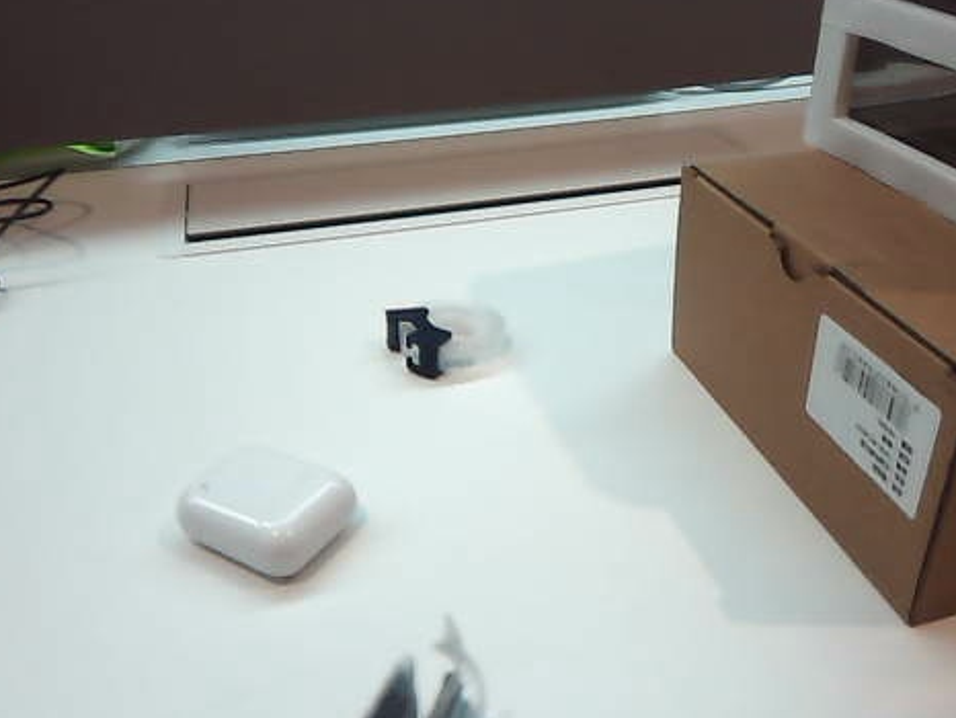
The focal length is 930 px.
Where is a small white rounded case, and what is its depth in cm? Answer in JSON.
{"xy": [265, 509], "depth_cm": 31.1}
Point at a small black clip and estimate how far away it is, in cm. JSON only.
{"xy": [423, 339], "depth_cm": 40.7}
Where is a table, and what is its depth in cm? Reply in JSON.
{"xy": [667, 702], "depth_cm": 26.7}
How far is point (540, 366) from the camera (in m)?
0.418
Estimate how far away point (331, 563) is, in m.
0.314
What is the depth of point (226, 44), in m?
0.631
